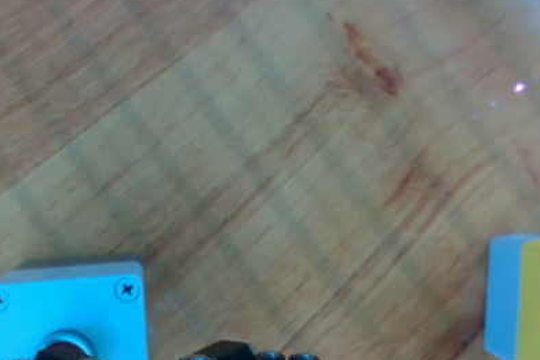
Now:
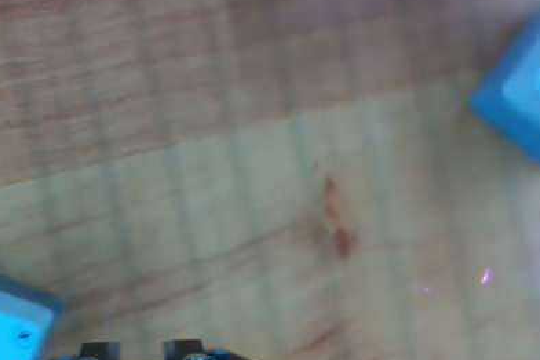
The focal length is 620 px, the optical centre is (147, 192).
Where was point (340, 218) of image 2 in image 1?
[375, 57]
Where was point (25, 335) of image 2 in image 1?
[128, 288]
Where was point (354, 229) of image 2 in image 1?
[392, 62]
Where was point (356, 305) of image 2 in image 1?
[424, 136]
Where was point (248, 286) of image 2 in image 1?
[313, 162]
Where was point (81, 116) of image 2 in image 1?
[81, 68]
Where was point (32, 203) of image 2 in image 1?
[69, 173]
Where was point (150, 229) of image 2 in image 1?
[195, 149]
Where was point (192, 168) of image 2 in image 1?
[210, 72]
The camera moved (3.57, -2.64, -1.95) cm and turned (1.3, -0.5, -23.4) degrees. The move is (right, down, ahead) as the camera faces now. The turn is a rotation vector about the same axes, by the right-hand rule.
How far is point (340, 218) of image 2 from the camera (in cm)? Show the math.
Same point in image 1: (375, 57)
Lens distortion: small
Corrected for the turn = (375, 57) rotated by (-1.3, 0.5, 23.4) degrees = (412, 173)
Shift in x = 412 − 340 = 72 px
Pixels from centre = 412 − 147 = 265 px
Depth = (focal length × move right − pixels from centre × move ahead) / shift = (620 × 3.57 − 265 × (-1.95)) / 72 = (2213.4 − (-516.75)) / 72 = 2730.15 / 72 = 37.9 cm
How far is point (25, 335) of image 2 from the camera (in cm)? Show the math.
Same point in image 1: (128, 288)
Lens distortion: small
Corrected for the turn = (128, 288) rotated by (-1.3, 0.5, 23.4) degrees = (94, 288)
Shift in x = 94 − 25 = 69 px
Pixels from centre = 94 − 147 = -53 px
Depth = (focal length × move right − pixels from centre × move ahead) / shift = (620 × 3.57 − (-53) × (-1.95)) / 69 = (2213.4 − 103.35) / 69 = 2110.05 / 69 = 30.6 cm
